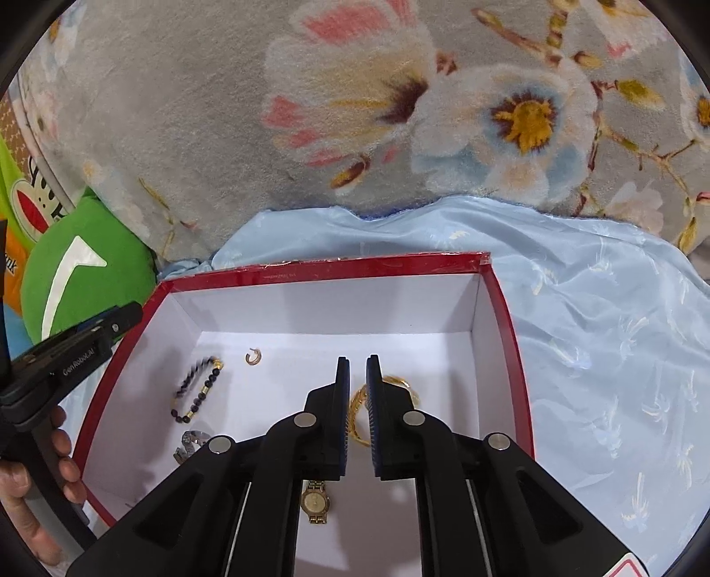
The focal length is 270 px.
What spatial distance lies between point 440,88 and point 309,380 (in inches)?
11.41

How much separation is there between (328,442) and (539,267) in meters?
0.251

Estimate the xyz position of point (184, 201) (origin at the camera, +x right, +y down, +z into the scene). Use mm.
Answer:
(-243, -137, 316)

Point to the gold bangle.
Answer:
[395, 382]

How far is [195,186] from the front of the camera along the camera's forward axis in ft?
0.976

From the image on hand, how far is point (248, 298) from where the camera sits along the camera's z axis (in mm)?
245

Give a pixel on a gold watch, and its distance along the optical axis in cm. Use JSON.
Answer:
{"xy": [315, 502], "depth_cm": 15.4}

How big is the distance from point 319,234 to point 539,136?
252 mm

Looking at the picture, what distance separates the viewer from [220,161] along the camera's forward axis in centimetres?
27.1

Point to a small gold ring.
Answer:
(254, 356)

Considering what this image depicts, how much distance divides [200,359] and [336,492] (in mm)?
217

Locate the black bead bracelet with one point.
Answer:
[198,393]

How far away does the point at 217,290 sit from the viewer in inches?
9.72

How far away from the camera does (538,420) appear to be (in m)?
0.165

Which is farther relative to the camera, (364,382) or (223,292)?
(223,292)

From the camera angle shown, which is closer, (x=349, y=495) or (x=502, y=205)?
(x=349, y=495)

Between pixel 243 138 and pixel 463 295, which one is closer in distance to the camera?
pixel 463 295

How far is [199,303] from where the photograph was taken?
267 mm

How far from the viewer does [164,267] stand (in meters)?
0.428

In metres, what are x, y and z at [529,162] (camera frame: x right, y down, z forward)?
(0.182, -0.143, 0.222)

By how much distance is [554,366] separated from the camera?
7.39 inches
